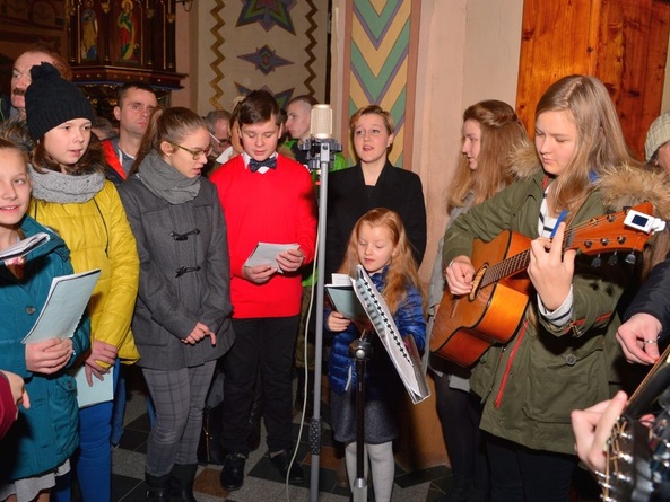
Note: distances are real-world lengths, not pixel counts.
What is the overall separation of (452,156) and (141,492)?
231 cm

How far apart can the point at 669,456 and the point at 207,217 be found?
2.13m

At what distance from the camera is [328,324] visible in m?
2.37

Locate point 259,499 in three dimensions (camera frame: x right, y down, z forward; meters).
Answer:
(-0.35, 1.16, 2.82)

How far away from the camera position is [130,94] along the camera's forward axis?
3402 millimetres

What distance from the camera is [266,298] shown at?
9.54ft

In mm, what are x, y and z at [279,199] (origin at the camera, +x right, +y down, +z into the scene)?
(-272, -255, 2960)

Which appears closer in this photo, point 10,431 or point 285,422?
point 10,431

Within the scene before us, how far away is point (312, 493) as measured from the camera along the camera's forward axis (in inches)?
79.9

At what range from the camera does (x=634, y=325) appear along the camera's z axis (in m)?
1.57

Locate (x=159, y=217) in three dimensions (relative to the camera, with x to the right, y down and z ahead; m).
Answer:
(-0.75, -0.14, 2.56)

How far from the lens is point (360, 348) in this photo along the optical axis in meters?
1.70

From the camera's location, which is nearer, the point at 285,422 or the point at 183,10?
the point at 285,422

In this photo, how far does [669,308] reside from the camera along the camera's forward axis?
161 cm

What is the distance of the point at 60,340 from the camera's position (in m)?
1.89

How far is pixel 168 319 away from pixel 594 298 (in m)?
1.65

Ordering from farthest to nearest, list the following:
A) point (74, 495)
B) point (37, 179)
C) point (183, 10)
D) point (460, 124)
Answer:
point (183, 10) > point (460, 124) > point (74, 495) > point (37, 179)

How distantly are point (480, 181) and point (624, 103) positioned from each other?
0.74 metres

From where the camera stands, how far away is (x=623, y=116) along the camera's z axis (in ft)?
8.87

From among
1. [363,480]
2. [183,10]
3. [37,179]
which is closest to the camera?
[363,480]

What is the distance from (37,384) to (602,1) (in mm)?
2610

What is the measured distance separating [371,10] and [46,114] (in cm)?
201

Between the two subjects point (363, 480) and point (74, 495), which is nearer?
point (363, 480)
